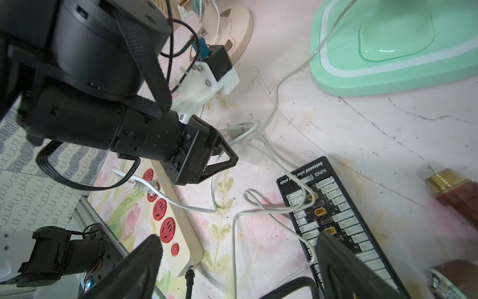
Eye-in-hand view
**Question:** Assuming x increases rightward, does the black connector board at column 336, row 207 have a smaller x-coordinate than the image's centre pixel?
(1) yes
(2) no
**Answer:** (2)

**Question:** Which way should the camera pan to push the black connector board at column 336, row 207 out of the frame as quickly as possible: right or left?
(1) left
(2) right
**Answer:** (1)

